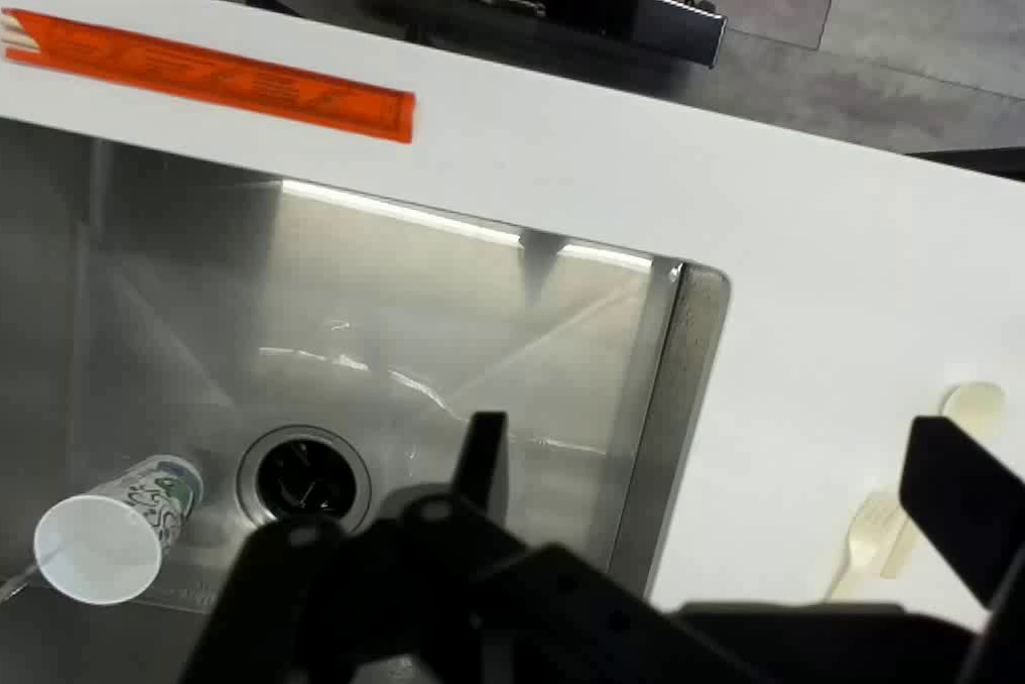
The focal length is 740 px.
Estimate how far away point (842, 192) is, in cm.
42.2
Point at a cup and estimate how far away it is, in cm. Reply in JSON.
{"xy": [107, 533], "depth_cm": 53.3}
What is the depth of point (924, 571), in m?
0.49
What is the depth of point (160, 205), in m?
0.57
